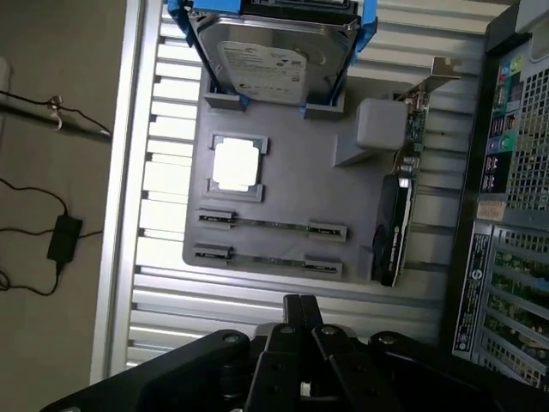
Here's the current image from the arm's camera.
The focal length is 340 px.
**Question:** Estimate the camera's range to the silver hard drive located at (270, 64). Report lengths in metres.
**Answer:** ~0.243 metres

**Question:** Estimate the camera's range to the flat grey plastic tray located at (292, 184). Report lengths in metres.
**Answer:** ~0.339 metres

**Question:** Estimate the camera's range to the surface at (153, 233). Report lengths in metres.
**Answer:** ~0.356 metres

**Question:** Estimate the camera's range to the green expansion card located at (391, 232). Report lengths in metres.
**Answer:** ~0.269 metres

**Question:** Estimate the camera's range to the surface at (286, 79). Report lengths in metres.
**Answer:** ~0.268 metres

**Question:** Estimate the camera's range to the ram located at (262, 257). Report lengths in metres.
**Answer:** ~0.344 metres

